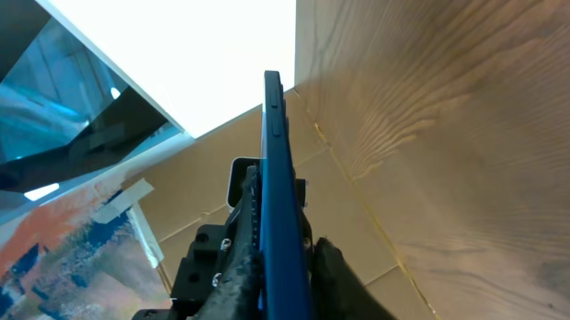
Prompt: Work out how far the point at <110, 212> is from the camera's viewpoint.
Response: 84.0cm

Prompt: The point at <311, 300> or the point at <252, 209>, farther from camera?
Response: The point at <252, 209>

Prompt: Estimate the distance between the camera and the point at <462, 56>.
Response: 28.2cm

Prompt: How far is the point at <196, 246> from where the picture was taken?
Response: 17.9cm

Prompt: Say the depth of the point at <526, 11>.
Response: 21.4cm

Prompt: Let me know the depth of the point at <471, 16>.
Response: 25.4cm

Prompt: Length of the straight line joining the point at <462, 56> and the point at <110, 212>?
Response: 90.4cm

